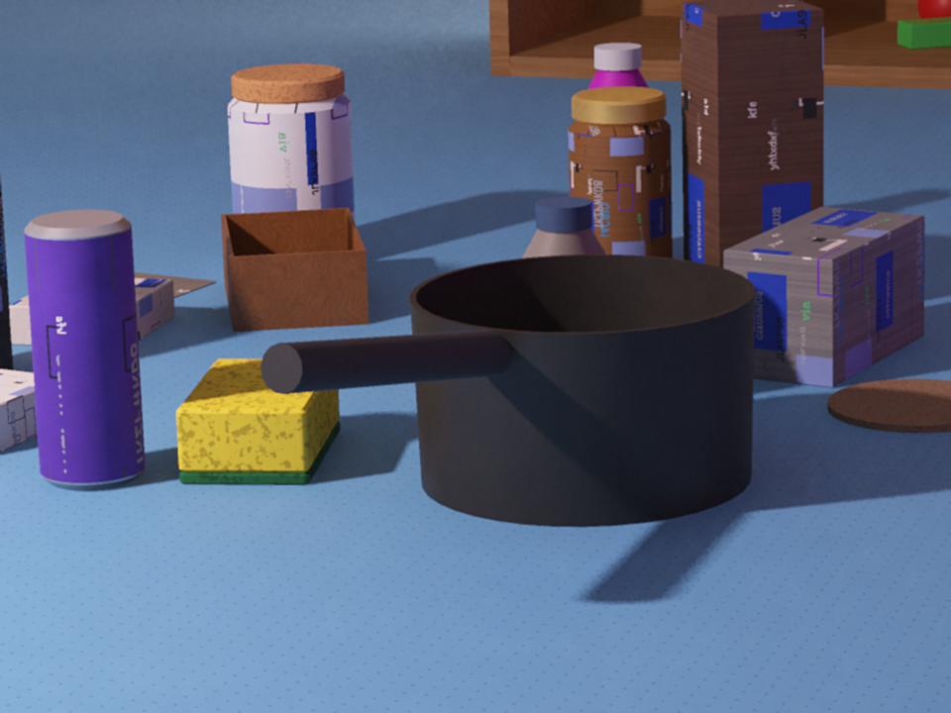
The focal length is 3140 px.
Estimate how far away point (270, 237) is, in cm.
200.1
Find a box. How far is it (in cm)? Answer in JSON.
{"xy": [833, 292], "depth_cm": 170.7}
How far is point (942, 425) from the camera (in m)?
1.627
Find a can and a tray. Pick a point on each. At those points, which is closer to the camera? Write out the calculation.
Can: at (85, 349), depth ≈ 154.9 cm
Tray: at (294, 276), depth ≈ 188.0 cm
Depths: 154.9 < 188.0
Closer to the camera: can
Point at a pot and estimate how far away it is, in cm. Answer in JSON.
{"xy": [565, 391], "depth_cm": 147.2}
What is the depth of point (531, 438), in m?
1.482
